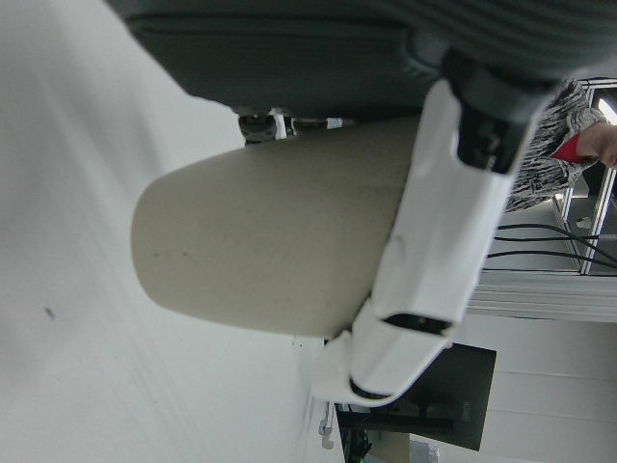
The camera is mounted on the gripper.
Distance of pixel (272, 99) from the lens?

Around 0.110 metres.

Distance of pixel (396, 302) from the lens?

Around 0.095 metres.

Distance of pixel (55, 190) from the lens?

Around 0.239 metres.

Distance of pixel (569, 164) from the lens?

Around 1.386 metres.

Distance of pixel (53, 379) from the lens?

Around 0.239 metres.

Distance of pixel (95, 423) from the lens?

Around 0.270 metres.

